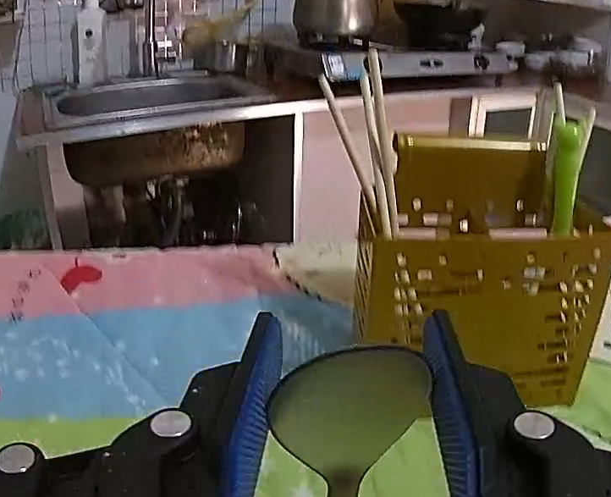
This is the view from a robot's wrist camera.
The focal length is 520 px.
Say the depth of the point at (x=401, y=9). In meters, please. It's about 1.53 meters away.
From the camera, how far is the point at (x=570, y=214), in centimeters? Roughly 31 centimeters.
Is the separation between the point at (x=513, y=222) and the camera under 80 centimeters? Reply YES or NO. YES
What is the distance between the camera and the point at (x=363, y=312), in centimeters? It's roughly 30 centimeters from the lens.
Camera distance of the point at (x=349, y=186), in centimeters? I'd estimate 138 centimeters.
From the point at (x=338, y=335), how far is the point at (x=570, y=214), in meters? Around 0.19 meters.
